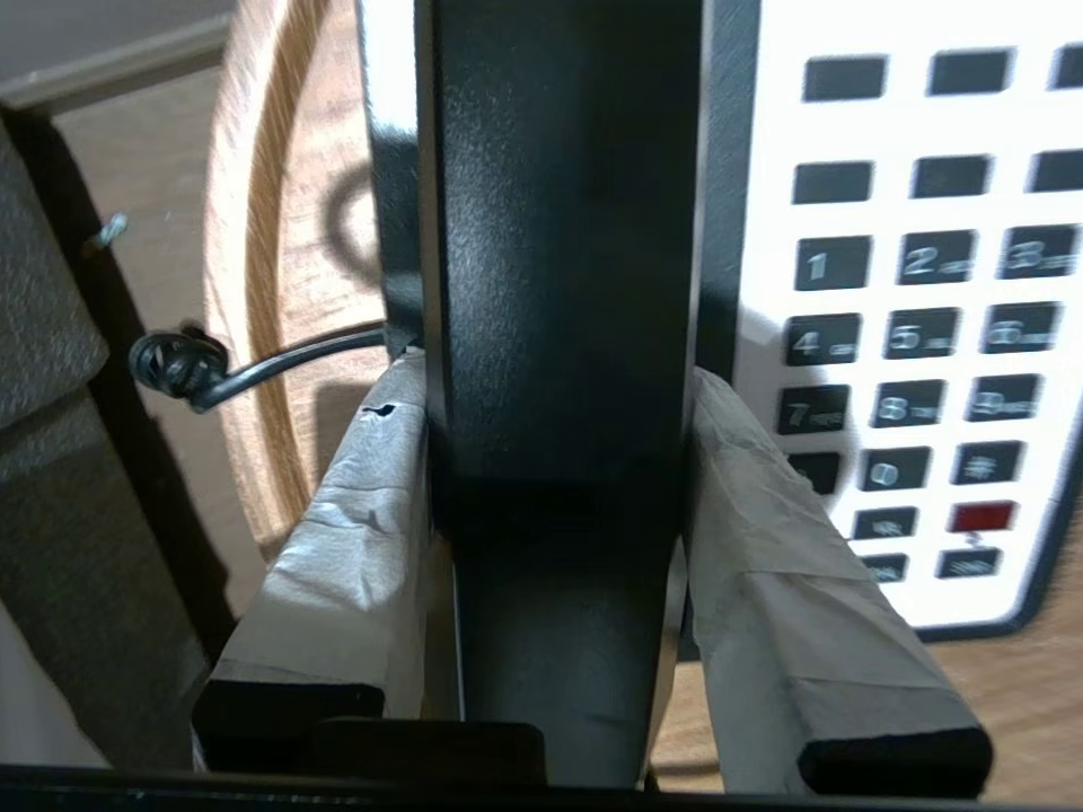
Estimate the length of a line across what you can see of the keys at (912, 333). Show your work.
Physical span ≈ 1.4 cm
Edge pixels: (888, 335), (955, 332)
Apparent span = √((955 - 888)² + (335 - 332)²) = 67 px
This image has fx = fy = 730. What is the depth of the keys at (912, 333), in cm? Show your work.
Distance from the camera = focal length × physical span / apparent span = 730 × 1.4 / 67 = 15.3 cm
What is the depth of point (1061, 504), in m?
0.165
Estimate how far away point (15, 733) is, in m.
0.468
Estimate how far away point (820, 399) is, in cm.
15.5
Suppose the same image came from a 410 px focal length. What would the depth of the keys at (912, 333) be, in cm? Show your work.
Distance from the camera = focal length × physical span / apparent span = 410 × 1.4 / 67 = 8.6 cm
